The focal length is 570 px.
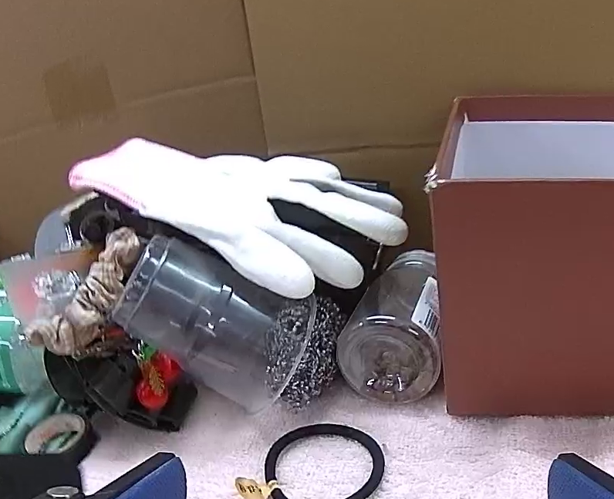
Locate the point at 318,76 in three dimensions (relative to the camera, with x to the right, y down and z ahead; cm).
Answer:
(0.7, -12.2, 39.5)

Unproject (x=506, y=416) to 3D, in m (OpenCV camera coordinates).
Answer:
(0.087, 0.072, 0.234)

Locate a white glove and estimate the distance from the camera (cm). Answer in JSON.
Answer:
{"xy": [263, 214], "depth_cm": 25.5}

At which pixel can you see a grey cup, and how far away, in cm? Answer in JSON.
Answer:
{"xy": [209, 315], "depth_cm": 23.9}

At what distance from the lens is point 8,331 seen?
31.3cm

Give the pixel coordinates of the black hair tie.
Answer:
(325, 470)

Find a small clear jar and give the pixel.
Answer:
(394, 334)

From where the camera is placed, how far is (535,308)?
0.207 metres

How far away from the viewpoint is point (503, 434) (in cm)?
22.4

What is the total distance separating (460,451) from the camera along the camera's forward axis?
220 mm

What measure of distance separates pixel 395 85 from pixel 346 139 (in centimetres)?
5.3

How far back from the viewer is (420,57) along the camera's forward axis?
1.202ft

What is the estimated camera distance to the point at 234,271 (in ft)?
0.816

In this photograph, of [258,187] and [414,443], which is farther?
[258,187]

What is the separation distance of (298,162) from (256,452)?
16.4 centimetres

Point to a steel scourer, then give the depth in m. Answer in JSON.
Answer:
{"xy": [313, 345], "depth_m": 0.249}

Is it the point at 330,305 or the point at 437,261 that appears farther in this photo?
the point at 330,305

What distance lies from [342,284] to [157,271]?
0.266ft

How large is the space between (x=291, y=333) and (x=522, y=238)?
10.6 centimetres

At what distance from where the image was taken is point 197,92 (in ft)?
1.418

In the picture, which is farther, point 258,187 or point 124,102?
point 124,102

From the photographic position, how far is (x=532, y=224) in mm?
192
